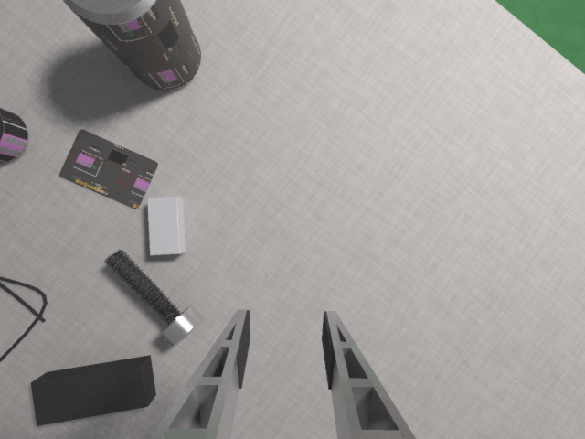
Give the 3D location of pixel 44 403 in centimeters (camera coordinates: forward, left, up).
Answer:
(27.5, 23.6, -17.5)

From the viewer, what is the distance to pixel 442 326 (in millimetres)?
321

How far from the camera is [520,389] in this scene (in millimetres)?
326

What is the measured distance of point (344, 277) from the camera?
1.031 ft

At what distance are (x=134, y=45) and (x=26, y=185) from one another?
0.194 m

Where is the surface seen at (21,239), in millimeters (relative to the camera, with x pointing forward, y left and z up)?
(294, 275, -20)

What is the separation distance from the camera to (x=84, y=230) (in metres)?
0.298

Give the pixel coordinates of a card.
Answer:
(108, 169)

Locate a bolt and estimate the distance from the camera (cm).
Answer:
(154, 298), 27.8 cm

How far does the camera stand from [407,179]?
31.9cm

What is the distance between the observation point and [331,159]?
0.314 metres

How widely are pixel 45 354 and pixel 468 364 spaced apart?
1.474ft

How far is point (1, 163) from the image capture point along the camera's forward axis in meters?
0.293

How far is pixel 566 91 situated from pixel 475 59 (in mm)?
112

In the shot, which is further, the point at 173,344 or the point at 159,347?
the point at 159,347

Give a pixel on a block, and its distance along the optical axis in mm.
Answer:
[165,225], 284 mm

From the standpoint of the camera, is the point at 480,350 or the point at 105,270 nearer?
the point at 105,270

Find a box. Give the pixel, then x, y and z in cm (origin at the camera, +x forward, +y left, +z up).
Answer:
[93, 390], at (27.8, 19.1, -16.4)

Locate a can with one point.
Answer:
[145, 37]

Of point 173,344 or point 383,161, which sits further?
point 383,161

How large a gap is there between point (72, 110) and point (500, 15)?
475 mm

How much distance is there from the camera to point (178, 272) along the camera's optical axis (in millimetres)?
304
